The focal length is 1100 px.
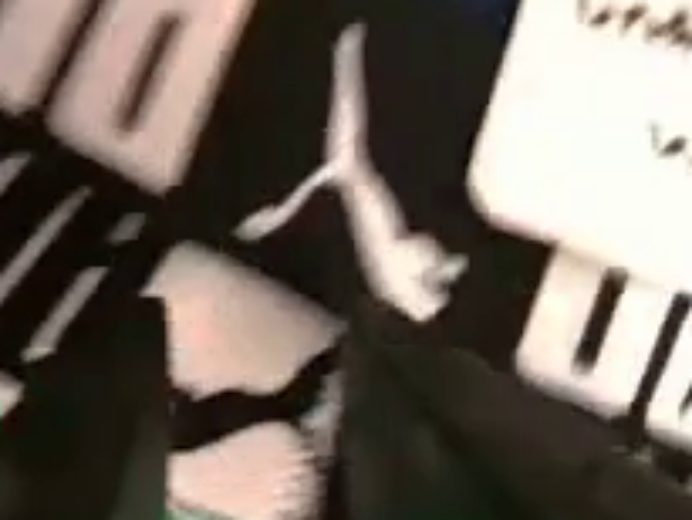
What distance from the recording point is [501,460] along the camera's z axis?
0.075 m

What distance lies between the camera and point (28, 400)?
0.078 m

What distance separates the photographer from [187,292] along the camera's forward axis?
0.133 m

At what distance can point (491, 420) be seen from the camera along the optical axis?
82mm

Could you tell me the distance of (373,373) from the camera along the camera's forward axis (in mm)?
94

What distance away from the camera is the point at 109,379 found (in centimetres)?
8.4
